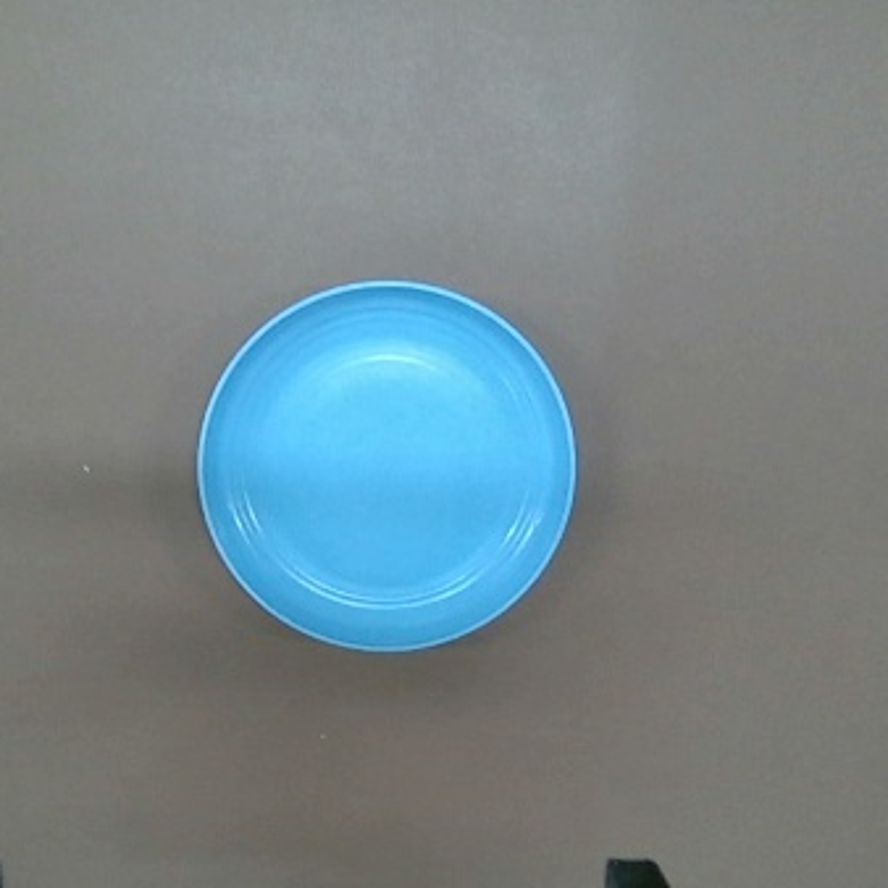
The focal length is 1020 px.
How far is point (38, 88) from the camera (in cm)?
51.3
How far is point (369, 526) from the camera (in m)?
0.56
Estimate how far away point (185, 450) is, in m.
0.56
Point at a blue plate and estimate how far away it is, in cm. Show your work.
Pixel: (390, 461)
Edge pixels: (256, 334), (519, 598)
Size in pixels = √((519 − 256)² + (598 − 334)²) = 373 px
Actual size ≈ 19.9 cm
Distance = focal length × actual size ÷ size in pixels = 1020 × 19.9 ÷ 373 = 54.4 cm
